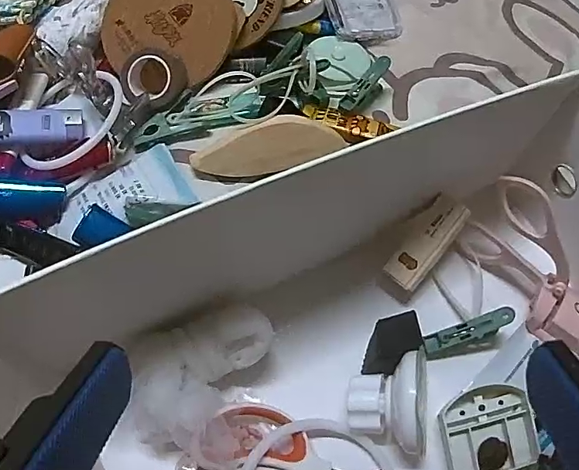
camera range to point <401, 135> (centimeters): 17.5
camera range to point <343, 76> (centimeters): 33.0
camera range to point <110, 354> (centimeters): 10.6
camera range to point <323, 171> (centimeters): 17.0
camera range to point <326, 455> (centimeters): 22.5
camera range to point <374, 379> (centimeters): 22.1
